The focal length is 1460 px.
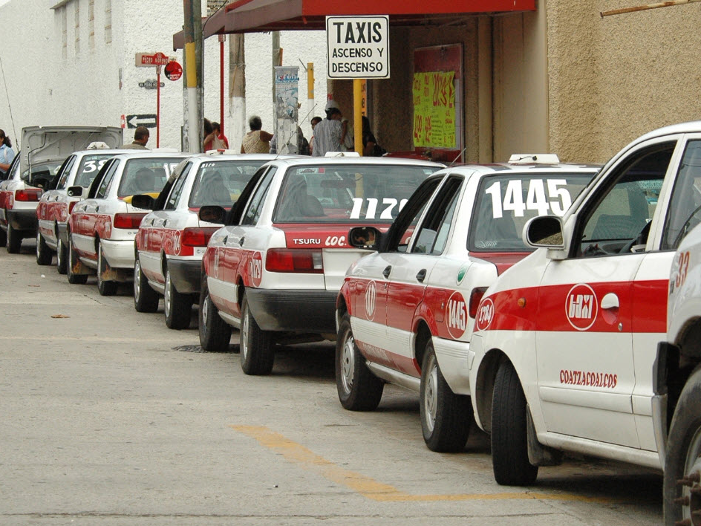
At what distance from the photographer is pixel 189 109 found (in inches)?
1006

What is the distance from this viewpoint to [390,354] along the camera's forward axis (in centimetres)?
878

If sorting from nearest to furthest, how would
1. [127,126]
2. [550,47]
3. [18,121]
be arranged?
1. [550,47]
2. [127,126]
3. [18,121]

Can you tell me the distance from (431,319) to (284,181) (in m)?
3.67

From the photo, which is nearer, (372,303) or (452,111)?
(372,303)

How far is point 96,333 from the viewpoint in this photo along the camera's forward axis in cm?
1409

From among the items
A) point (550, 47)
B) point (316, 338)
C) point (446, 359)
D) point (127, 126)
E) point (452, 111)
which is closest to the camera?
point (446, 359)

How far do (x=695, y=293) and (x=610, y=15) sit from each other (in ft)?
42.3

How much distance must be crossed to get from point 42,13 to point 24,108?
20.8 ft

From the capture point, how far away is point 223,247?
39.8 ft

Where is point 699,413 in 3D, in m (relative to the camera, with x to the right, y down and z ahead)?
(1.11, 0.48, 4.68)

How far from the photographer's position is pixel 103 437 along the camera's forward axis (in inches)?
333

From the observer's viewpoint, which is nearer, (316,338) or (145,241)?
(316,338)

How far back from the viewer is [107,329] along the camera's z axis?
47.6 feet

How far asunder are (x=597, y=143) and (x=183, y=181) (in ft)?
17.5

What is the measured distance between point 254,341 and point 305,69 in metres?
28.6

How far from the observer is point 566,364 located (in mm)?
6432

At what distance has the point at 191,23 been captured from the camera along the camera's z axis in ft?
82.6

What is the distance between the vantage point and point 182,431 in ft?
28.8

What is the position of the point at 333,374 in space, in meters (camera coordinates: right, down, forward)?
(-0.14, 0.91, 11.93)

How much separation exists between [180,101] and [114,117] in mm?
2617

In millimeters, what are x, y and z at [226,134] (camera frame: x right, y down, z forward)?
(-3393, -3516, 40066)

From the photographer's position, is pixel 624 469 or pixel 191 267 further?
pixel 191 267
